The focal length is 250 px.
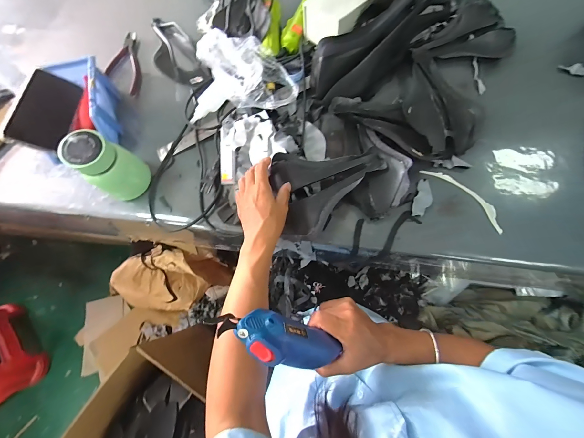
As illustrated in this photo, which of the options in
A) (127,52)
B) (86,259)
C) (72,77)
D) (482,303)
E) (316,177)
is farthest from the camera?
(86,259)

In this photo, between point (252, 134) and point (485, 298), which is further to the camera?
point (485, 298)

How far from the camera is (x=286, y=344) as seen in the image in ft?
0.811

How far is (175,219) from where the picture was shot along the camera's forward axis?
18.51 inches

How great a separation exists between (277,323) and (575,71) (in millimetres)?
800

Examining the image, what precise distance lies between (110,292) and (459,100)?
154.2cm

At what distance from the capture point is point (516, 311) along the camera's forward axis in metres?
1.071

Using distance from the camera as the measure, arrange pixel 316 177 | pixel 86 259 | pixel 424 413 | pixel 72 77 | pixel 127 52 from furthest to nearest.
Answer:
pixel 86 259
pixel 127 52
pixel 72 77
pixel 316 177
pixel 424 413

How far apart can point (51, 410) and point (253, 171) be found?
5.172 feet

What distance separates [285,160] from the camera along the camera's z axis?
1.446 ft

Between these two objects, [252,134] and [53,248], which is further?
[53,248]

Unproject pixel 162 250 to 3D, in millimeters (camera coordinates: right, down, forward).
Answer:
(-465, 115, 917)

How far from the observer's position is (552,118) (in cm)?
61.7

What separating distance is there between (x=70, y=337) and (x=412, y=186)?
1593 millimetres

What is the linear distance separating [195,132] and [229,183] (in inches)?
5.26

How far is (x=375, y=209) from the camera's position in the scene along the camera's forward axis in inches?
17.60

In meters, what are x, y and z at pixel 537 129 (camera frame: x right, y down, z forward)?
(0.649, -0.237, 0.674)

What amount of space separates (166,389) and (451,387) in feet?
2.336

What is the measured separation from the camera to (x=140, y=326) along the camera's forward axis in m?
1.202

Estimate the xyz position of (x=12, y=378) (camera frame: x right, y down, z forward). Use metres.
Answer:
(-1.199, 0.685, 1.093)

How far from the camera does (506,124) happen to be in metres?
0.799

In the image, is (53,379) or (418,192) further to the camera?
(53,379)

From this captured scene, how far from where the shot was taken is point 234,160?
478 millimetres
